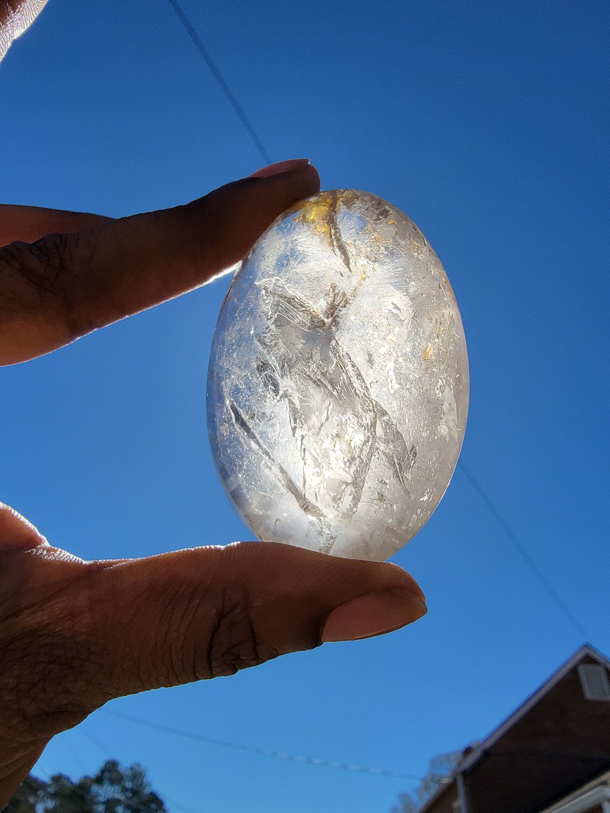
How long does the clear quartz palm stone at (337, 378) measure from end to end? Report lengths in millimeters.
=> 64 mm
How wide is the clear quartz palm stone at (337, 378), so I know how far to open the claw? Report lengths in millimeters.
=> 45 mm
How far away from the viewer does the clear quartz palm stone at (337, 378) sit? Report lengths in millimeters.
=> 137 mm
